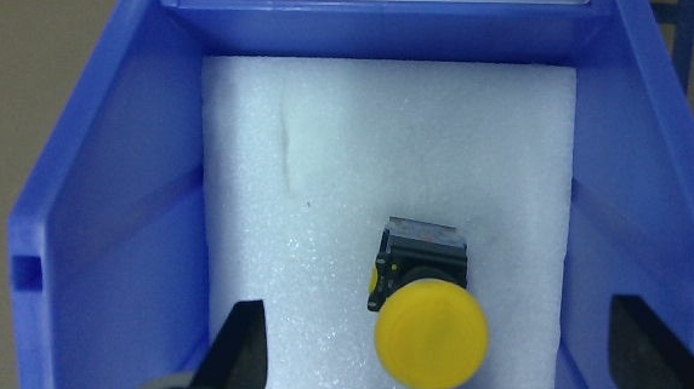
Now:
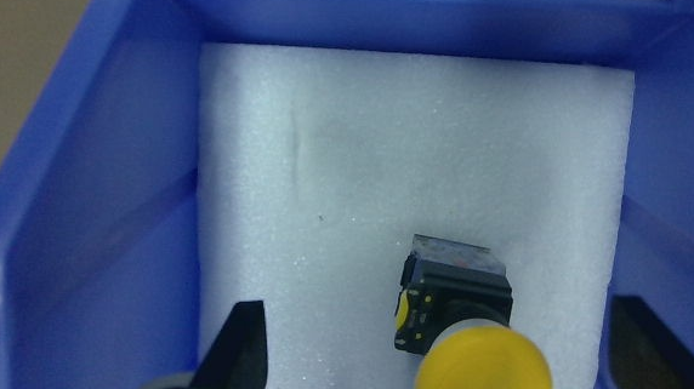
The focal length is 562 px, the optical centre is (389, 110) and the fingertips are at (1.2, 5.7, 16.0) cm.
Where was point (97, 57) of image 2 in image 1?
[111, 71]
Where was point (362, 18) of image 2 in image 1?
[335, 30]
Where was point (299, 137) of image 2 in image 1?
[287, 135]
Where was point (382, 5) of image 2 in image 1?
[350, 19]
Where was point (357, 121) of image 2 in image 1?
[336, 120]
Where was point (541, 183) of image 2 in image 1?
[499, 169]
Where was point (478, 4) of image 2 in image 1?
[429, 15]
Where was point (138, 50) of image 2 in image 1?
[146, 64]
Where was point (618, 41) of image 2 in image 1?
[556, 42]
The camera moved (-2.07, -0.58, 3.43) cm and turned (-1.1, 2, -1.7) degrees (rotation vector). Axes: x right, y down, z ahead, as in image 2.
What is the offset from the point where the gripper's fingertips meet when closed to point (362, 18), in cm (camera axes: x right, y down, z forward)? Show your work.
In image 1: (335, 30)
Lens distortion: small
With the camera's turn undone = (335, 30) rotated by (1.1, -2, 1.7) degrees = (318, 17)
Disparity in x = 318 - 362 = -44 px
Pixels from centre = 318 - 389 = -71 px
Depth = (focal length * move right - pixels from centre * move ahead) / disparity = (562 * (-2.07) - (-71) * 3.43) / (-44) = (-1163.34 - (-243.53)) / (-44) = -919.81 / (-44) = 20.9 cm
Right of the camera = (x - centre x) * depth / focal length = (362 - 389) * 20.9 / 562 = -1.0 cm
Down from the camera = (y - centre y) * depth / focal length = (18 - 110) * 20.9 / 562 = -3.4 cm
From the fingertips = (right, down, depth) - fingertips = (-1.0, -3.4, 20.9) - (1.2, 5.7, 16.0) = (-2.2, -9.1, 4.9) cm
Between the fingers? no
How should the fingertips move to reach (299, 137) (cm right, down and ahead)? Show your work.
In image 1: (287, 135)
Lens distortion: small
With the camera's turn undone = (287, 135) rotated by (1.1, -2, 1.7) degrees = (266, 121)
Disparity in x = 266 - 299 = -33 px
Pixels from centre = 266 - 389 = -123 px
Depth = (focal length * move right - pixels from centre * move ahead) / disparity = (562 * (-2.07) - (-123) * 3.43) / (-33) = (-1163.34 - (-421.89)) / (-33) = -741.45 / (-33) = 22.5 cm
Right of the camera = (x - centre x) * depth / focal length = (299 - 389) * 22.5 / 562 = -3.6 cm
Down from the camera = (y - centre y) * depth / focal length = (137 - 110) * 22.5 / 562 = 1.1 cm
From the fingertips = (right, down, depth) - fingertips = (-3.6, 1.1, 22.5) - (1.2, 5.7, 16.0) = (-4.8, -4.6, 6.5) cm
Between the fingers? no
